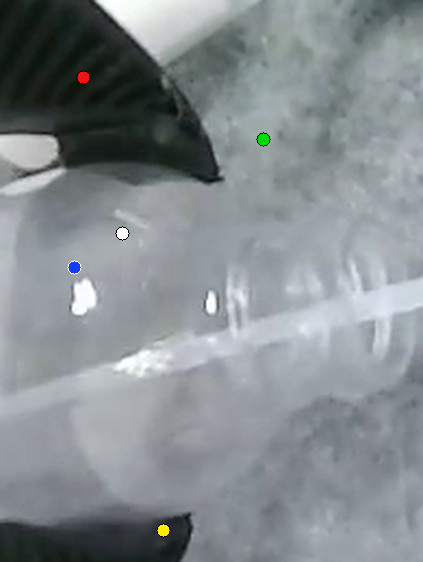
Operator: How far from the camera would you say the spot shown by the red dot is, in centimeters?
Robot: 10.9 cm
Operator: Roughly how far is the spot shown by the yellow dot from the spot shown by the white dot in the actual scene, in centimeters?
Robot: 3.8 cm
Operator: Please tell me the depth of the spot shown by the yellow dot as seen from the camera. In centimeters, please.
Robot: 12.4 cm
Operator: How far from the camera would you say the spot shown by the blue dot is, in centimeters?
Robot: 12.3 cm
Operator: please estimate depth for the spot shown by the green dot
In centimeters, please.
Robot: 13.5 cm
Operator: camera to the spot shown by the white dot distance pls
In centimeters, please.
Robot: 12.2 cm
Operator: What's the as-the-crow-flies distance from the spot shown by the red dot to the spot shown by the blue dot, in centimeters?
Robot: 2.5 cm
